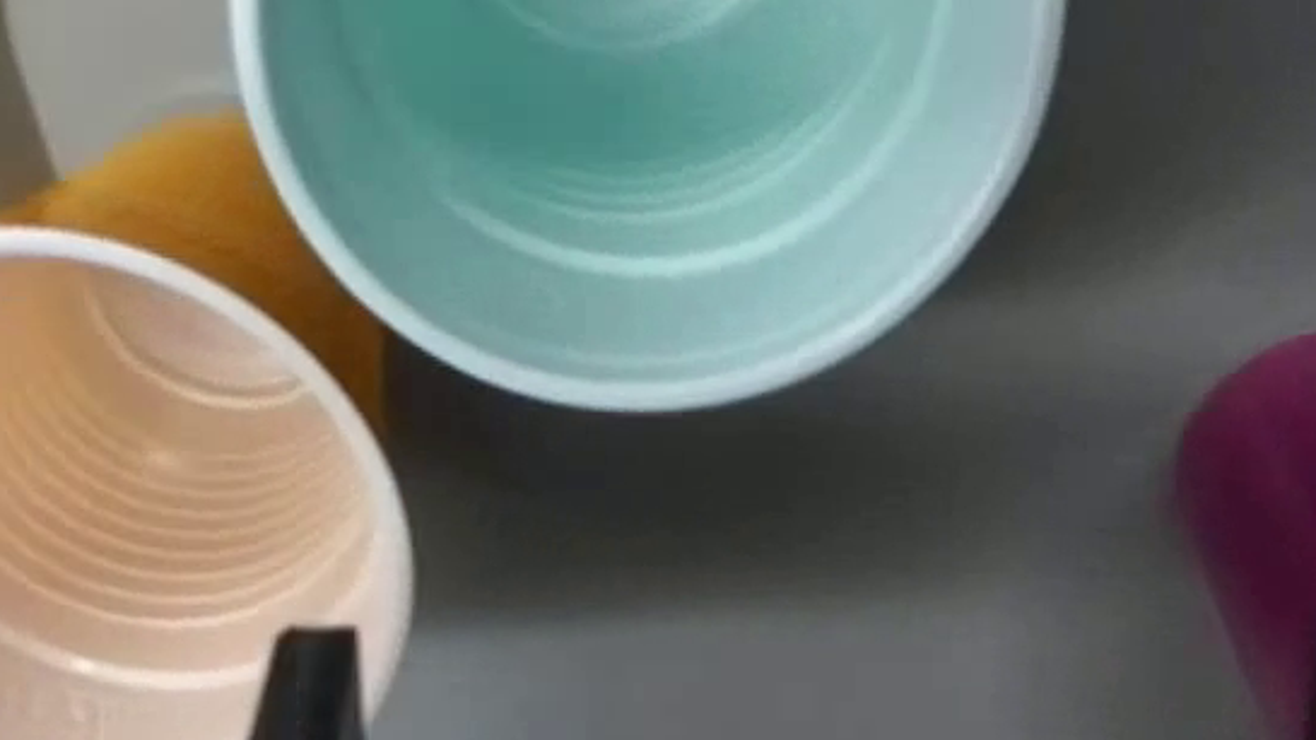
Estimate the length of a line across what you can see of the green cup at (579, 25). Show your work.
Real span: about 9.3 cm
Endpoints: (235, 25), (1059, 25)
Span in the image = 1059 - 235 = 824 px
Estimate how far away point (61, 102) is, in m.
0.322
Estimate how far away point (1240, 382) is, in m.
0.330
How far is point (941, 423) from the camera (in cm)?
34.4
